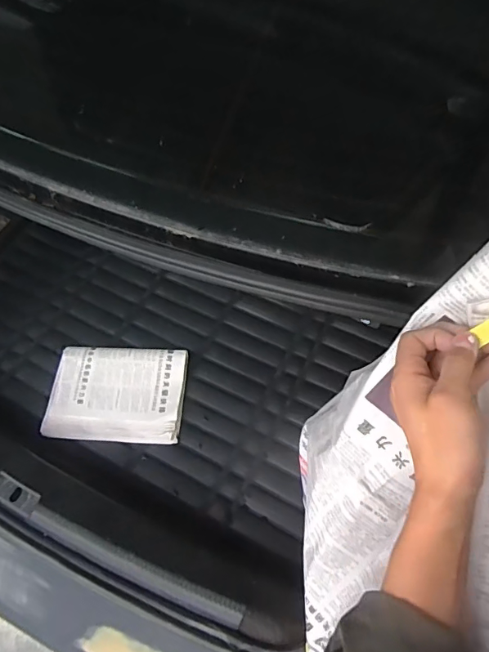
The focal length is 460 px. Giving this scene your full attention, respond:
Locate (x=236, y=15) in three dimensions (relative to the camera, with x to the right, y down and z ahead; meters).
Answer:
(-0.010, -0.386, 0.575)

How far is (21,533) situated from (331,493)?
55.7cm

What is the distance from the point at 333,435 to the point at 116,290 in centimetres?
82.7

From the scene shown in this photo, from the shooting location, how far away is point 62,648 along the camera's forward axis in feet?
2.31

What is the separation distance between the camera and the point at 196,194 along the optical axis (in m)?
0.53

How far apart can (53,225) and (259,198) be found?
10.20 inches

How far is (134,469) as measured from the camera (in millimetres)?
933

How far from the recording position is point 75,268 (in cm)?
119.0

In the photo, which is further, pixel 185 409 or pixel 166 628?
pixel 185 409

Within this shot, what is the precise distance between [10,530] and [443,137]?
2.967 feet

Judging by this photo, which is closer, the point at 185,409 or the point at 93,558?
the point at 93,558

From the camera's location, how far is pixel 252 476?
915 millimetres

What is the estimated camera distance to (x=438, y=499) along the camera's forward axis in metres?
0.31

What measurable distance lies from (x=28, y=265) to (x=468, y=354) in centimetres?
112.2

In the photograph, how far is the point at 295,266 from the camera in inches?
20.01

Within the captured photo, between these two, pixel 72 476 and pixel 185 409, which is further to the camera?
pixel 185 409

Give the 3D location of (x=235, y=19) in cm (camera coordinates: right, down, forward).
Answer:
(-1.2, -37.7, 56.9)

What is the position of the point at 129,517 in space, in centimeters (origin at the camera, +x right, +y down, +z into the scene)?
(-20.0, 33.3, 80.6)

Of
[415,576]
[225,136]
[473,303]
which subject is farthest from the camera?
[225,136]

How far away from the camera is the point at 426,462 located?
0.33 metres

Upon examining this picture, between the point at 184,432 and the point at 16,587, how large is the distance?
1.286 feet

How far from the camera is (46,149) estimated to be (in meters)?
0.58

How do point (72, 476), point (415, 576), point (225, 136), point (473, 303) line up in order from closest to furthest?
point (415, 576) → point (473, 303) → point (225, 136) → point (72, 476)
